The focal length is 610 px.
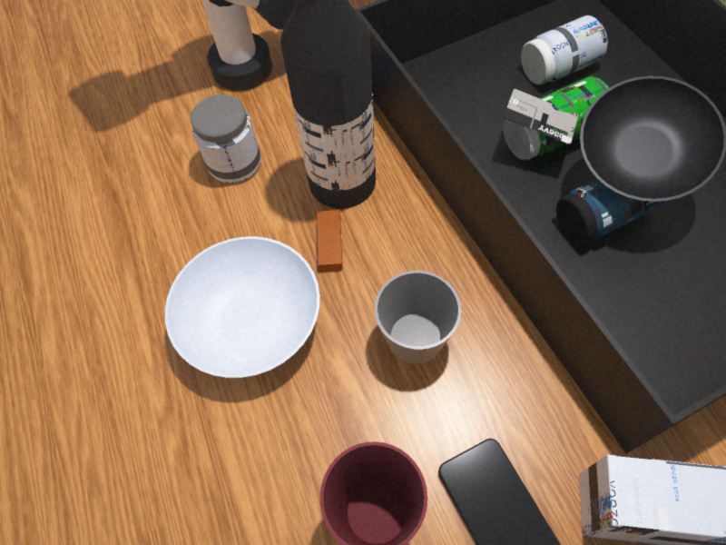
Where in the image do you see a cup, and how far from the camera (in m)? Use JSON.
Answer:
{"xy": [373, 496], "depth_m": 0.615}

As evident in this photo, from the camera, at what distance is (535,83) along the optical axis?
85.6 cm

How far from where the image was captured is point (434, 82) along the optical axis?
0.878 meters

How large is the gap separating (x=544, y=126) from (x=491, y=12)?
0.860 ft

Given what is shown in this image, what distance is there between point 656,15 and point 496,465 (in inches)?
25.95

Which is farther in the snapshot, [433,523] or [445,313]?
[445,313]

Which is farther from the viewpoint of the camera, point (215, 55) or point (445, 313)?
point (215, 55)

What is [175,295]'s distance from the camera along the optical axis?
27.12 inches

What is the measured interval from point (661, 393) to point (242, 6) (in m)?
0.691

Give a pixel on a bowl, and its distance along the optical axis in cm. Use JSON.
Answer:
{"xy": [653, 138], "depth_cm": 71.1}

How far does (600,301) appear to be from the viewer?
2.317 feet

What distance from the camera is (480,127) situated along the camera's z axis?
32.87 inches

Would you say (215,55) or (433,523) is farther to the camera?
(215,55)

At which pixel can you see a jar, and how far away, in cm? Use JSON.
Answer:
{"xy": [226, 138], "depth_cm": 73.7}

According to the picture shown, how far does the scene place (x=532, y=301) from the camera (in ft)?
2.216

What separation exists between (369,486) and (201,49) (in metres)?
0.686

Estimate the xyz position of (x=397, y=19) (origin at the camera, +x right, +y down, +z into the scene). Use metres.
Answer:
(0.047, -0.340, 0.825)

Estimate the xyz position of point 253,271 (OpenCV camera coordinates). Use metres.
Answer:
(-0.130, -0.002, 0.732)

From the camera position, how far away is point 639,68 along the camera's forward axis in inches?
34.38

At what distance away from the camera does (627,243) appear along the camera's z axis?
74.0 cm
